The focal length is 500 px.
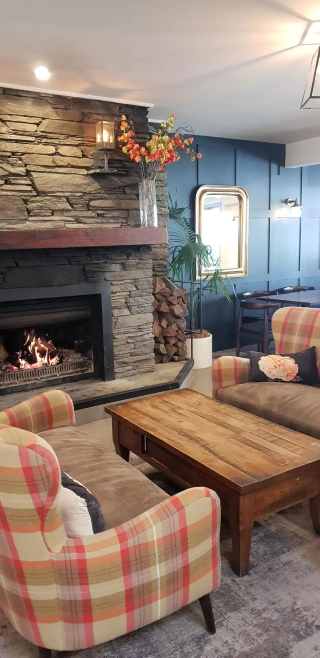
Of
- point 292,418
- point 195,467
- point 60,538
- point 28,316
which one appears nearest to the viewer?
point 60,538

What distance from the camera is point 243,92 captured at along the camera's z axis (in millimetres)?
3711

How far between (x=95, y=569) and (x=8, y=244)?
235 cm

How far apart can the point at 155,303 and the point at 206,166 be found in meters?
1.74

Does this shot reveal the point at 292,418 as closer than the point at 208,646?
No

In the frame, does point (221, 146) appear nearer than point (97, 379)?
No

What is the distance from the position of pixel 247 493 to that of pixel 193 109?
3.40 m

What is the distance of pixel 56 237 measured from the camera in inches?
135

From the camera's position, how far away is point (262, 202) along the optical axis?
19.3 feet

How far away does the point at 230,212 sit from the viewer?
562 cm

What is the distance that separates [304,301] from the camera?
4.83 meters

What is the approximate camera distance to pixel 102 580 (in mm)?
1437

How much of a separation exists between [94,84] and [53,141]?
49cm

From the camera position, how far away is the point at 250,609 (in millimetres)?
1794

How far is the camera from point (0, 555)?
1454 mm

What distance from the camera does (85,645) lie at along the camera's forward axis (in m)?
1.48

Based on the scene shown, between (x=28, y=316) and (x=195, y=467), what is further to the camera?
(x=28, y=316)

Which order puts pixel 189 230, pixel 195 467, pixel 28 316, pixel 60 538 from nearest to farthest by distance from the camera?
pixel 60 538
pixel 195 467
pixel 28 316
pixel 189 230

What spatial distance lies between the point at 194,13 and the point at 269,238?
387 cm

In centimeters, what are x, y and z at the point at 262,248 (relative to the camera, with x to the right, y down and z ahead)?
(123, -97, 600)

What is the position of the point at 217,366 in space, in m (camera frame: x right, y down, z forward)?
(0.37, 0.24, 3.18)

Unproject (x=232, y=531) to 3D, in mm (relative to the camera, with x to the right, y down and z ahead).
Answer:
(281, 787, 1946)

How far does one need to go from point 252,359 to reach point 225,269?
8.69 feet
